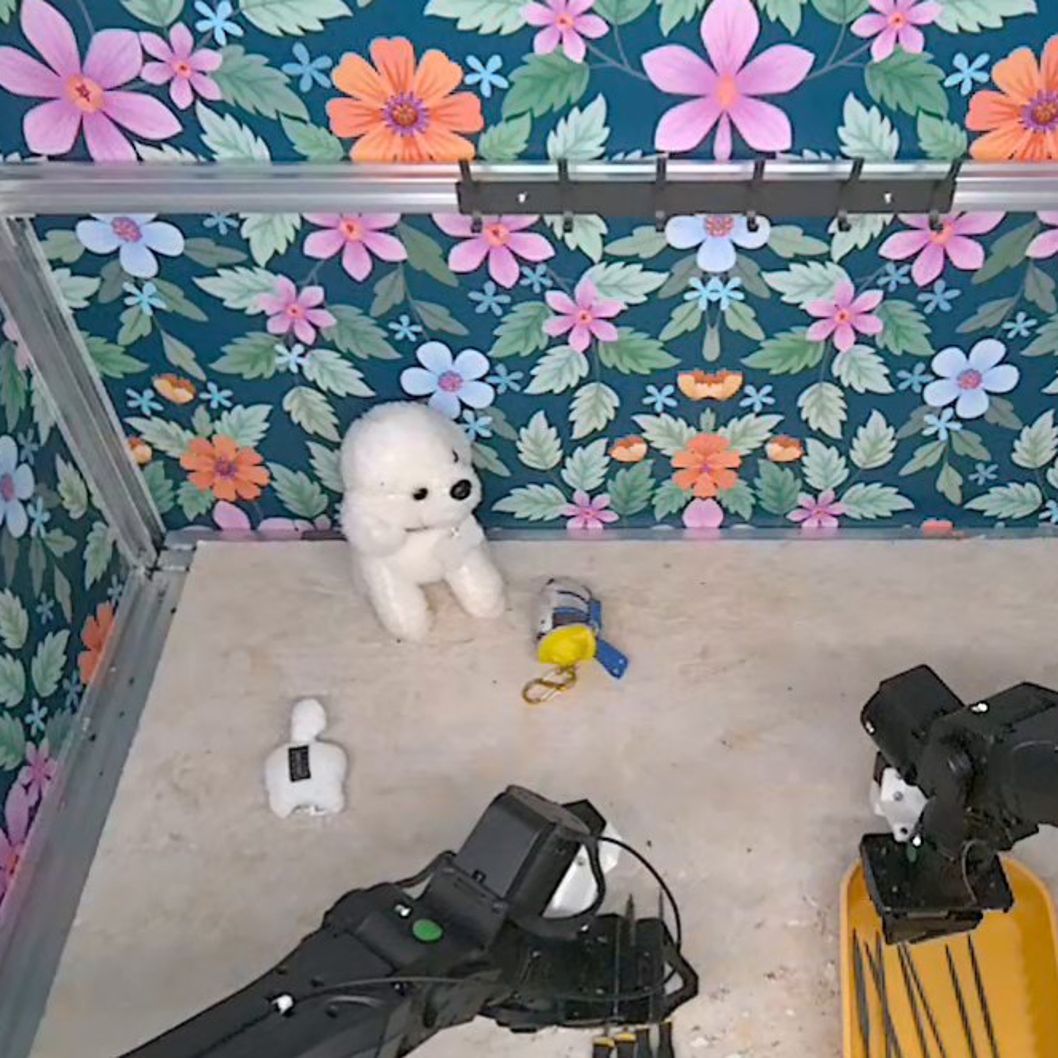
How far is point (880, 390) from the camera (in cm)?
113.5
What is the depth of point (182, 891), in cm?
97.8
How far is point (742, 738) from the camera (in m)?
1.07
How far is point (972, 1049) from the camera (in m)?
0.89
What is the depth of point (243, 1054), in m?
0.51
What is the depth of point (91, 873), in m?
0.99
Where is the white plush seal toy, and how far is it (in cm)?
(410, 487), 102.8 cm
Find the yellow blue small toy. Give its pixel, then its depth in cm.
(565, 624), 109.6 cm
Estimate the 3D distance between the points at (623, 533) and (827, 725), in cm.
32.5
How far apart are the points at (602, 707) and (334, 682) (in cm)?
26.0
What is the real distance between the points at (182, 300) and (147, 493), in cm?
25.6
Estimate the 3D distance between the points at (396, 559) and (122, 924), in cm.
39.0
